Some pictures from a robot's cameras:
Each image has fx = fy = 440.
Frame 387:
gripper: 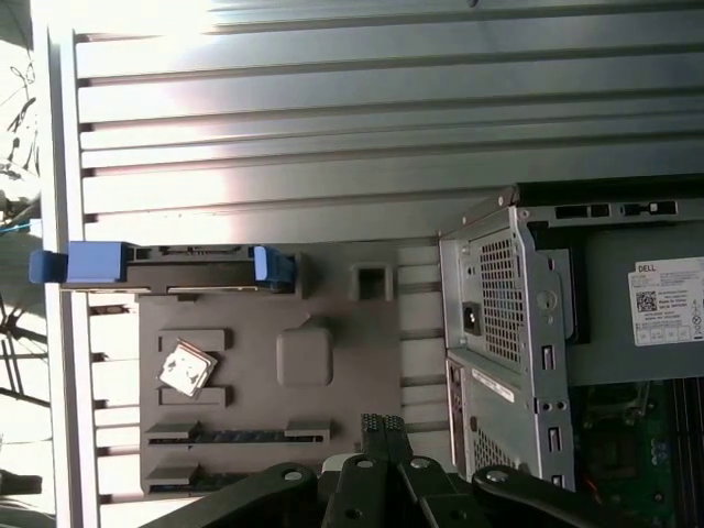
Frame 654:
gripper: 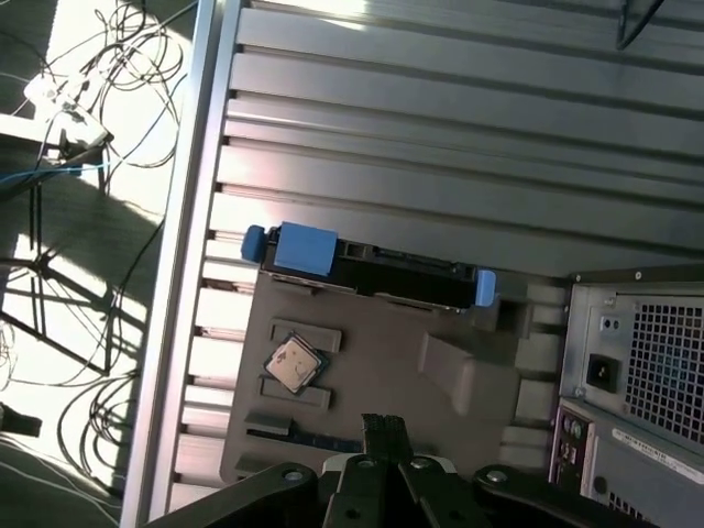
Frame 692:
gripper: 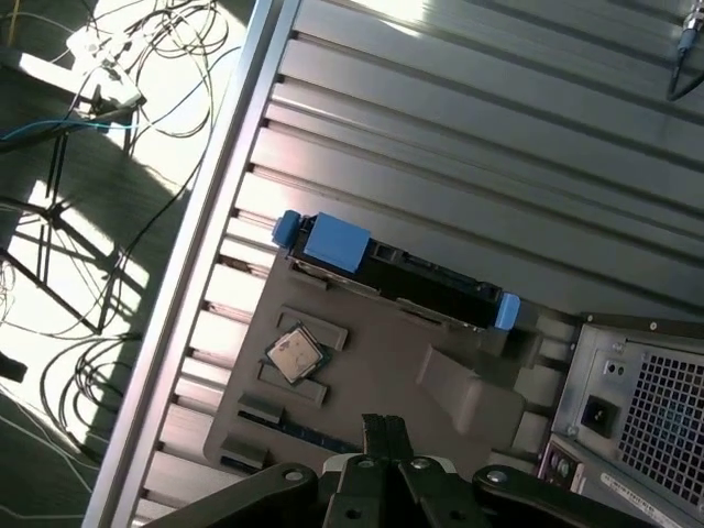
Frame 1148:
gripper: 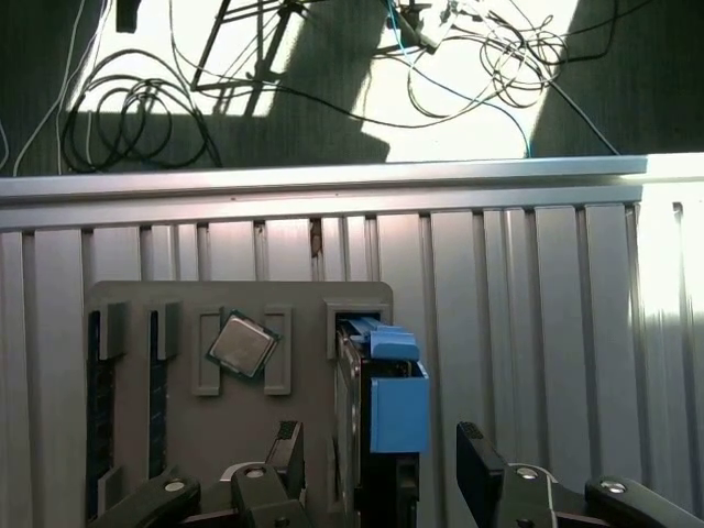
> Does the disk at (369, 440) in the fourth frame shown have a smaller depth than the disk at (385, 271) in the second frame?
Yes
